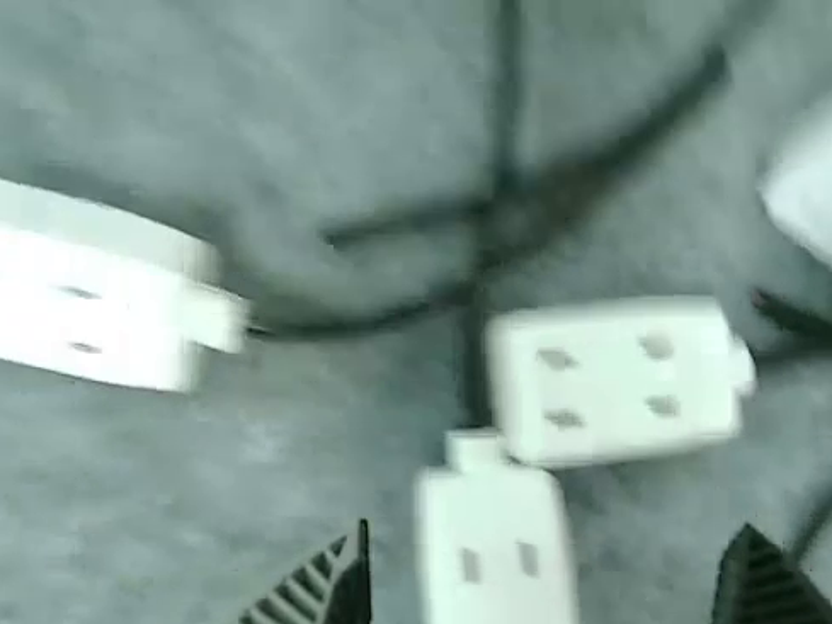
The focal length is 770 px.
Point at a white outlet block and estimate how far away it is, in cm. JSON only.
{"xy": [495, 560], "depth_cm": 15.5}
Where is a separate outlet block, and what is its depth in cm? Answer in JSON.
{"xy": [41, 279], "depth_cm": 13.9}
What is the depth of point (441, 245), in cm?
17.3
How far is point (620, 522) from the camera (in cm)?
17.9
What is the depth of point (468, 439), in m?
0.164
